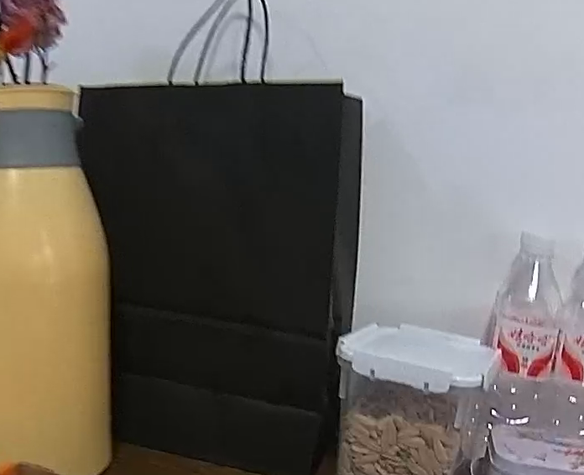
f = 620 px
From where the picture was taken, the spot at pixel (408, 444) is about four hundred fifty-two millimetres away.
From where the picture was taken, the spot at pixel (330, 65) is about five hundred eighty-five millimetres away.
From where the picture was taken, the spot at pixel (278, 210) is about four hundred ninety-three millimetres away.
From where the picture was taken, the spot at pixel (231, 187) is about five hundred six millimetres away.
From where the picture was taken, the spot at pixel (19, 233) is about four hundred ten millimetres away.
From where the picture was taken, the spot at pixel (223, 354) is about five hundred thirteen millimetres away.
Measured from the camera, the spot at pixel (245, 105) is four hundred ninety-eight millimetres away.
